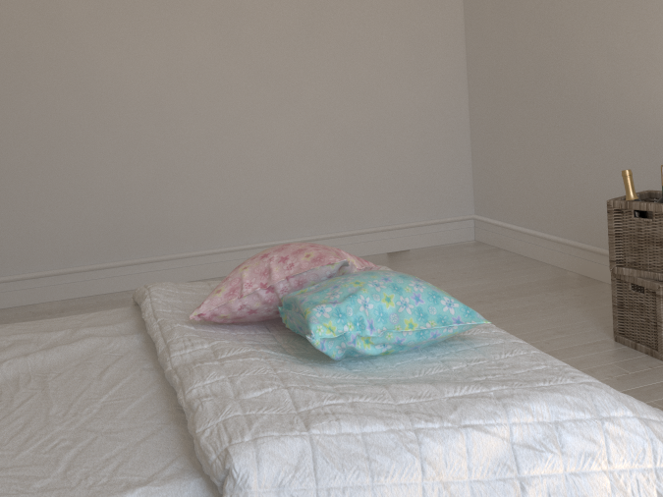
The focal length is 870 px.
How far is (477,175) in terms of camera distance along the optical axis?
5.12 meters

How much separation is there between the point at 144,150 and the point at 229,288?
2782 millimetres

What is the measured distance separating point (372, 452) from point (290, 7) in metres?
3.72

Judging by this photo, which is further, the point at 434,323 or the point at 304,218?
the point at 304,218

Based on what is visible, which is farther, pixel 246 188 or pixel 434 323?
pixel 246 188

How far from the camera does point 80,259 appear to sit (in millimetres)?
4523

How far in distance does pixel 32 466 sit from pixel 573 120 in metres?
3.30

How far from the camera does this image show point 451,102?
506 cm

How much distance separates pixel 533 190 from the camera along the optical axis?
4.55 metres

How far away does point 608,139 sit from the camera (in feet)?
12.7

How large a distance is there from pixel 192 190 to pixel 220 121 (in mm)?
395

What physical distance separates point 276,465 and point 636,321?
7.21 feet

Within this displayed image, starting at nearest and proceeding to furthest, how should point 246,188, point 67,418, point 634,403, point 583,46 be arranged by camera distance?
1. point 634,403
2. point 67,418
3. point 583,46
4. point 246,188

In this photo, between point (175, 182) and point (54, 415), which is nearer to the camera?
point (54, 415)

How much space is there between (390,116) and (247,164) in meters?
0.88

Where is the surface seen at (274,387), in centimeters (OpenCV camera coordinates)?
(-9, 22, 145)

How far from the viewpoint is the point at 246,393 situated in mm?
1448

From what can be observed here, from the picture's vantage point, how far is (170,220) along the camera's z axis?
4.64m

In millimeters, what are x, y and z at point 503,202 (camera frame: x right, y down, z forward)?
(973, -256, 4877)

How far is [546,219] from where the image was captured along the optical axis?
4.48m

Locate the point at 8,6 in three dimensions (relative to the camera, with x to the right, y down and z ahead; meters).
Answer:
(-1.58, -1.18, 4.20)

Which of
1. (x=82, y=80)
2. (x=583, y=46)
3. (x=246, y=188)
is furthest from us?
(x=246, y=188)

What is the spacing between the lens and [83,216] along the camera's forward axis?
4493mm
